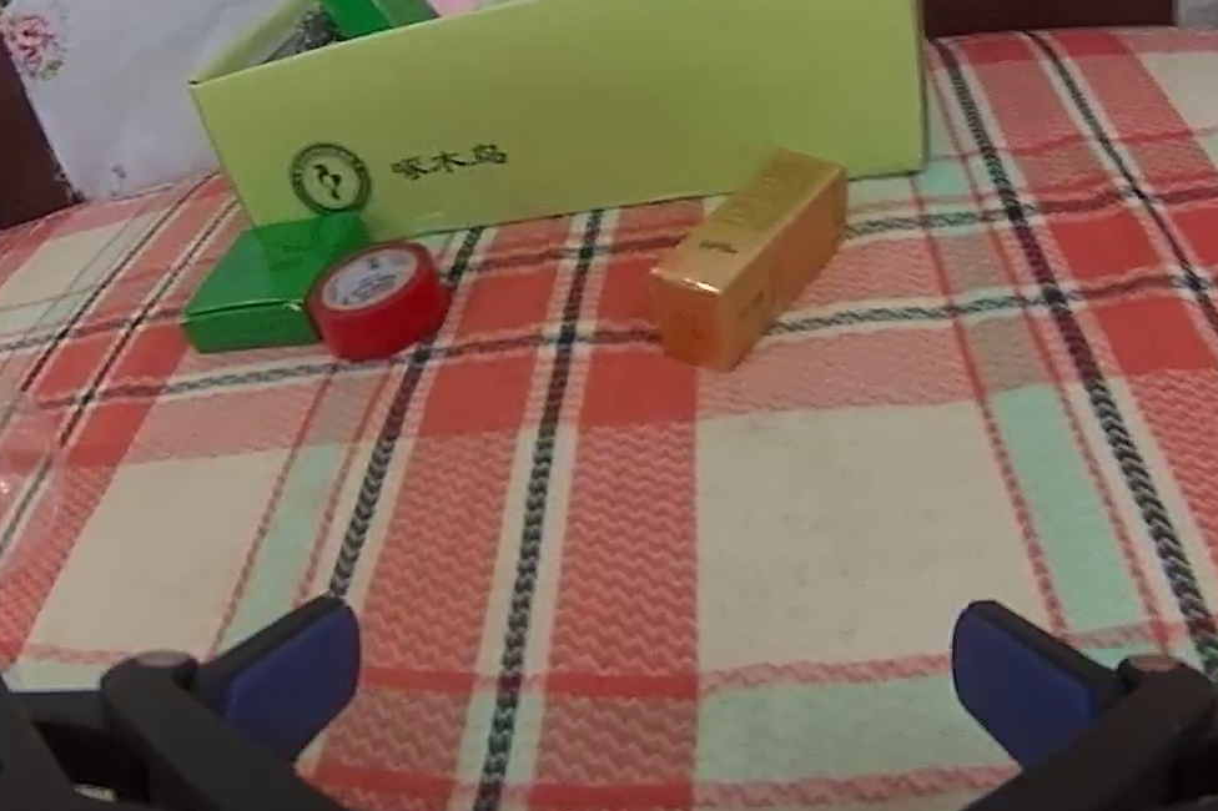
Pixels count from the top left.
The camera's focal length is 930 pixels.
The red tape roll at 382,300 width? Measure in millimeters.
44
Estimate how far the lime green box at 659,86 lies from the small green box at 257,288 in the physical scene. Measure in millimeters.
164
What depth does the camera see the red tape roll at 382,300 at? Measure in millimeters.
298
